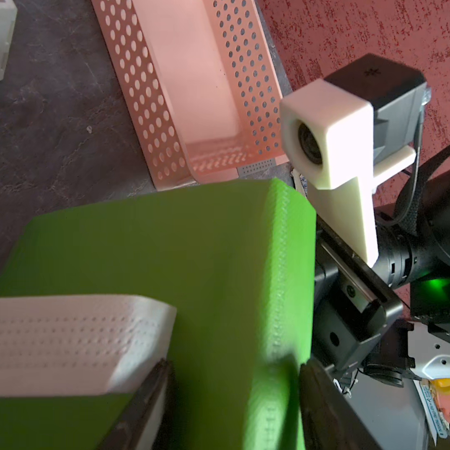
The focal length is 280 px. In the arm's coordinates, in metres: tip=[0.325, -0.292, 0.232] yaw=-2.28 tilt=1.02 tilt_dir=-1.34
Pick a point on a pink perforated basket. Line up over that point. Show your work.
Pink perforated basket: pixel (177, 15)
Spot straight below the gripper: (237, 373)
Gap right in the image: about 0.080 m (measured in the arm's xy plane; from this camera angle, the point appears left of the landing spot)
Gap up in the image: about 0.392 m
Image right, in the arm's axes = (cos(yaw), sin(yaw)) = (cos(-2.28), sin(-2.28)) = (-0.651, -0.759)
Image up, in the arm's axes = (-sin(yaw), cos(yaw)) = (0.759, -0.651)
Move = gap right * image right + gap up * image up = 0.080 * (-0.651, -0.759) + 0.392 * (0.759, -0.651) = (0.245, -0.316) m
New position = tip + move = (0.325, -0.292) + (0.245, -0.316) = (0.570, -0.608) m
Distance to move = sqrt(0.245^2 + (-0.316)^2) = 0.400 m
Lined up already (within 0.02 m)? 0.400 >= 0.02, so no
